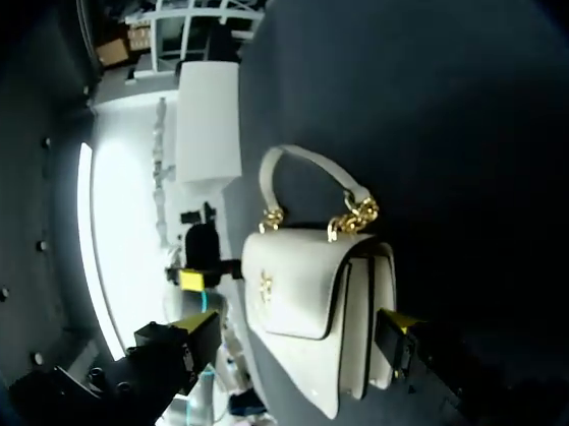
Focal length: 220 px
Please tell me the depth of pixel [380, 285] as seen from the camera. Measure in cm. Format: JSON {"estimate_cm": 12.4}
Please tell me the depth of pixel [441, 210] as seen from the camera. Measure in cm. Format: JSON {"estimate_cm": 9.5}
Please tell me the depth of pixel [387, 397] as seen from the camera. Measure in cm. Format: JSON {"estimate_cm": 12.0}
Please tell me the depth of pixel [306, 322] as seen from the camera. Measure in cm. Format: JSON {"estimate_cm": 12.7}
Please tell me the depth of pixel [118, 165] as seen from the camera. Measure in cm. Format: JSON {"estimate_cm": 207.8}
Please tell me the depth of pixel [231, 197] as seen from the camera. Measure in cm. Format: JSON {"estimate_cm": 58.9}
